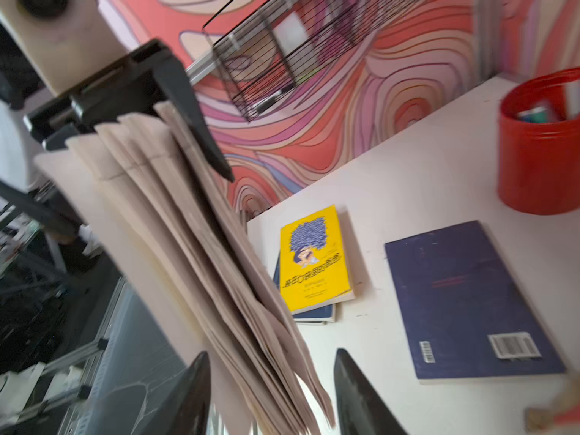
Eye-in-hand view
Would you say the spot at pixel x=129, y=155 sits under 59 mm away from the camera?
Nope

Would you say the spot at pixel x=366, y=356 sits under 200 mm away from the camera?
Nope

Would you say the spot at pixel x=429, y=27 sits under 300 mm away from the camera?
Nope

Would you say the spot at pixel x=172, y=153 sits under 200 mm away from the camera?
Yep

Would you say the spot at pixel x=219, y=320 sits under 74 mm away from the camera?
Nope

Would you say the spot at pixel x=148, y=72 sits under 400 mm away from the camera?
Yep

